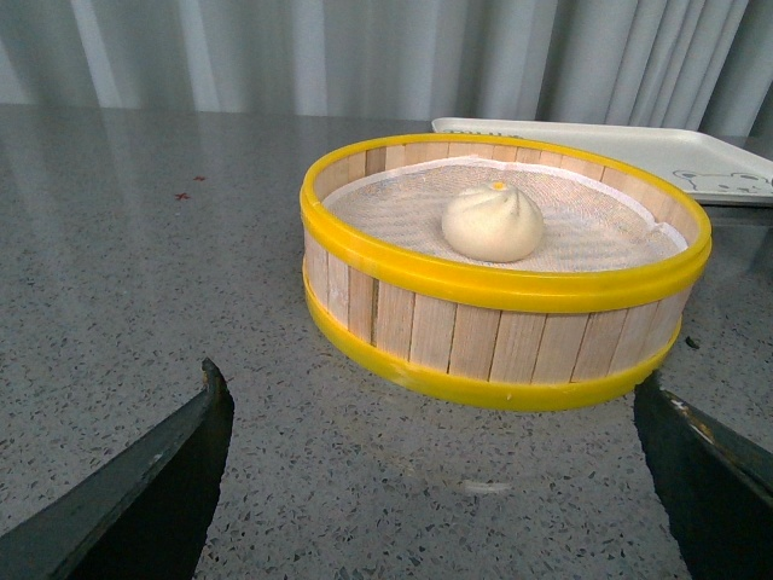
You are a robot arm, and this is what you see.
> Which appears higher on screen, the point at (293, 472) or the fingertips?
The fingertips
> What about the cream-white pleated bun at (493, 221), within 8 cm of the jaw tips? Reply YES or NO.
NO
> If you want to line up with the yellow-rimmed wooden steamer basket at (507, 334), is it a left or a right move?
Right
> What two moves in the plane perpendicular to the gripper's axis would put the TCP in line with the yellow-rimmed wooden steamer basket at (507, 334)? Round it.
Right: 4 cm, then down: 4 cm
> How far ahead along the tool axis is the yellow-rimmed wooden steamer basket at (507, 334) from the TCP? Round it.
8 cm
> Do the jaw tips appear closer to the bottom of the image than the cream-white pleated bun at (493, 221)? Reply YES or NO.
YES
